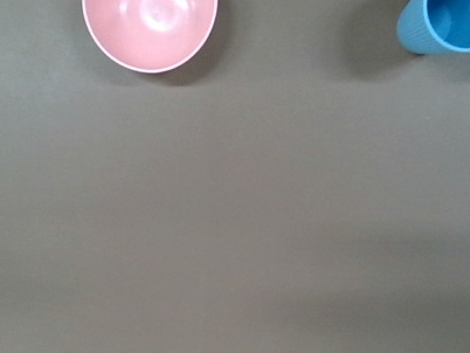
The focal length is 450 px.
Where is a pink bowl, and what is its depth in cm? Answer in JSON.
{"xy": [150, 2], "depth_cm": 48.2}
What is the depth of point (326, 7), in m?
0.48
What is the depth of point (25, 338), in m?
0.60
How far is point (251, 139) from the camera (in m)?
0.52
